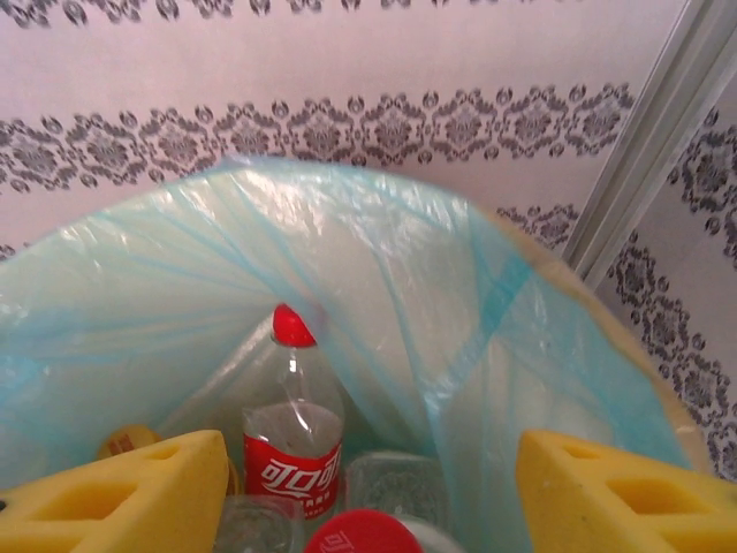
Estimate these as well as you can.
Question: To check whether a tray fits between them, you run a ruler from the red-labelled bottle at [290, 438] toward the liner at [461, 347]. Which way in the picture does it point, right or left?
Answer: right

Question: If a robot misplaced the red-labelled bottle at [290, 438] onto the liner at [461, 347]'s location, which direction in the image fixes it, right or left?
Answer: left

